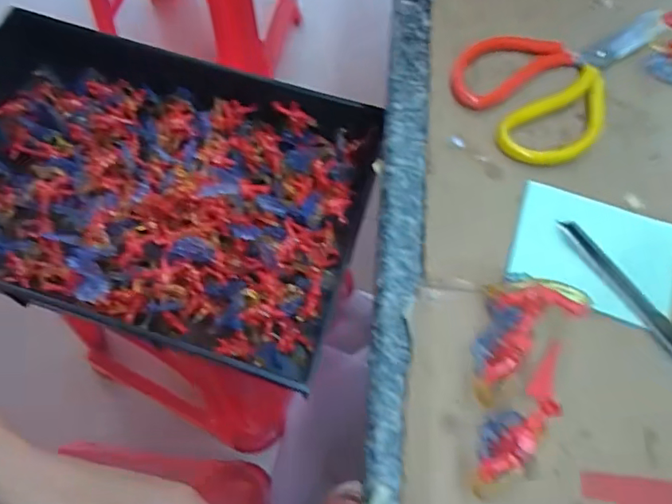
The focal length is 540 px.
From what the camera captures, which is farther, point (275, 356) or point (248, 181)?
point (248, 181)

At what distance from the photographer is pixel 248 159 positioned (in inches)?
24.17

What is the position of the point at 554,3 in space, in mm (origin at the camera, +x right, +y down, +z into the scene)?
(180, -206, 442)

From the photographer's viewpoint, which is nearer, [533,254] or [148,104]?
[533,254]

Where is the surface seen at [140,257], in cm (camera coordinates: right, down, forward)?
(-20.8, 0.5, 56.6)

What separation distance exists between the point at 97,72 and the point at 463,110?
508mm

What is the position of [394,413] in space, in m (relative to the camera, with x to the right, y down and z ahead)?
(0.033, 0.093, 0.315)

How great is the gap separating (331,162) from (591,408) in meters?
0.392

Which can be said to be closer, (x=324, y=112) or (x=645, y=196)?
(x=645, y=196)

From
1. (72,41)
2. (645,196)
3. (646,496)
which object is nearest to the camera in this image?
(646,496)

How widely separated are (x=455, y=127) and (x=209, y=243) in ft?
0.873

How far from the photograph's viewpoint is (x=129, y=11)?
4.978ft

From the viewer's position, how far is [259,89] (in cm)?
61.9

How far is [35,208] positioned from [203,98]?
232mm

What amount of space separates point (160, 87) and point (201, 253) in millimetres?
268

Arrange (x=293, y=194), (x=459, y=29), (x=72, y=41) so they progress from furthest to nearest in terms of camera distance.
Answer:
(x=72, y=41) → (x=293, y=194) → (x=459, y=29)

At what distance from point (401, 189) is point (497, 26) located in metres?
0.169

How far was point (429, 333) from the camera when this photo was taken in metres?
0.326

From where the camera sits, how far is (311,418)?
1.017 meters

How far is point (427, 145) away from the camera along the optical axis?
0.386 meters

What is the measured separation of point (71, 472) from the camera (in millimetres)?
264

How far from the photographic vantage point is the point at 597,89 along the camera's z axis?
38.8cm

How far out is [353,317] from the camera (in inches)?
41.81
